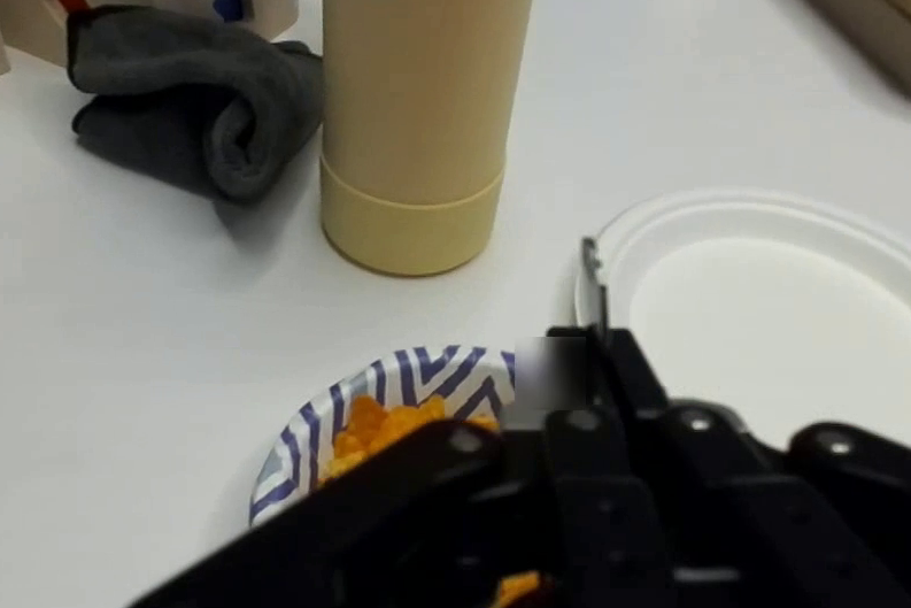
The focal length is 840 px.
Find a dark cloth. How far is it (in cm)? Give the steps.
Pixel: (203, 116)
Endpoints: (168, 182), (206, 20)
Apparent size = √((206 - 168)² + (182 - 20)²) = 166 px
Actual size ≈ 8.9 cm
Distance = focal length · actual size / apparent size = 840 · 8.9 / 166 = 45.0 cm
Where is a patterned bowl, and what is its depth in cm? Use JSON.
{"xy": [464, 375], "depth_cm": 34.5}
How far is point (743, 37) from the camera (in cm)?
65.2
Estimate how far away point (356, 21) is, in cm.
33.8
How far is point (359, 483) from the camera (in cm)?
11.0
